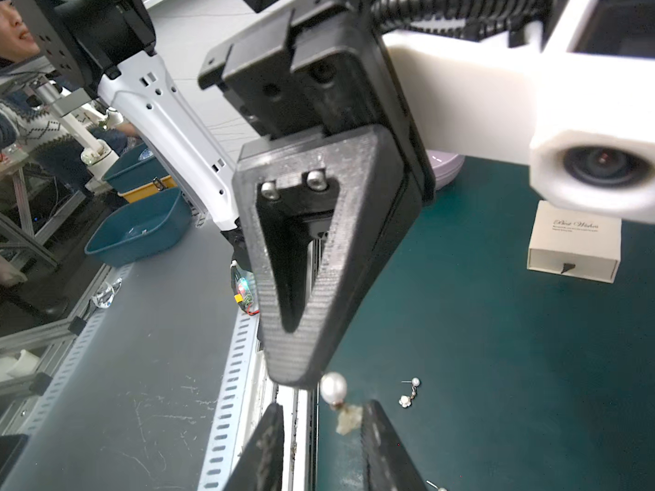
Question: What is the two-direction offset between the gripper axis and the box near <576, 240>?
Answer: Go 0.30m right and 0.06m down.

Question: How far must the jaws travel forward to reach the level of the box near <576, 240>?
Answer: 0.26m ahead.

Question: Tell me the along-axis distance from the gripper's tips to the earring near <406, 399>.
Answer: 0.17m from the fingertips.

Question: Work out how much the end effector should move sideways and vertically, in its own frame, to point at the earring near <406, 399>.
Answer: It's 0.10m right and 0.20m down.

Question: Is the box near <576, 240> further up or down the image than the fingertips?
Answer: In the image, the box near <576, 240> appears further up.

